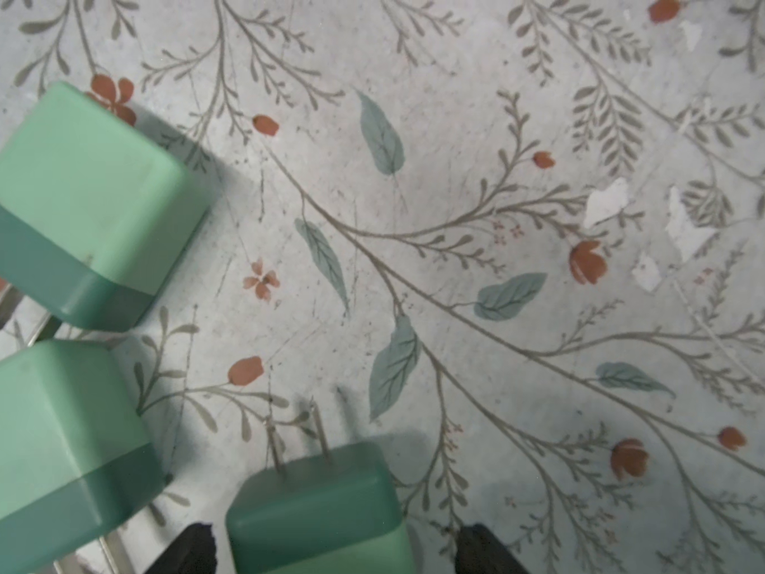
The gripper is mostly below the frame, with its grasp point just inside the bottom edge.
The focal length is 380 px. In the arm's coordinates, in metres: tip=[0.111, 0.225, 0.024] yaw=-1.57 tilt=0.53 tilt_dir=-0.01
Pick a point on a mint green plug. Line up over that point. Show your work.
Mint green plug: at (325, 558)
Spot straight below the gripper: (346, 546)
Gap right in the image ~ -0.005 m
Gap up in the image ~ 0.002 m
Image right, in the arm's axes = (cos(yaw), sin(yaw)) = (cos(-1.57), sin(-1.57)) = (0.001, -1.000)
Image up, in the arm's axes = (-sin(yaw), cos(yaw)) = (1.000, 0.001)
Move = gap right * image right + gap up * image up = -0.005 * (0.001, -1.000) + 0.002 * (1.000, 0.001) = (0.002, 0.005) m
Target = tip + move = (0.111, 0.225) + (0.002, 0.005) = (0.113, 0.230) m
Length of the move = sqrt(0.002**2 + 0.005**2) = 0.005 m
Already lined up (within 0.02 m)? 0.005 < 0.02, so yes
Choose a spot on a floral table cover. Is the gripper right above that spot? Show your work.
Floral table cover: at (574, 349)
Spot straight below the gripper: (346, 546)
Gap right in the image ~ 0.070 m
Gap up in the image ~ 0.047 m
Image right, in the arm's axes = (cos(yaw), sin(yaw)) = (cos(-1.57), sin(-1.57)) = (0.001, -1.000)
Image up, in the arm's axes = (-sin(yaw), cos(yaw)) = (1.000, 0.001)
Move = gap right * image right + gap up * image up = 0.070 * (0.001, -1.000) + 0.047 * (1.000, 0.001) = (0.047, -0.070) m
Target = tip + move = (0.111, 0.225) + (0.047, -0.070) = (0.158, 0.155) m
Length of the move = sqrt(0.047**2 + (-0.070)**2) = 0.084 m
Lined up (within 0.02 m)? 0.084 >= 0.02, so no
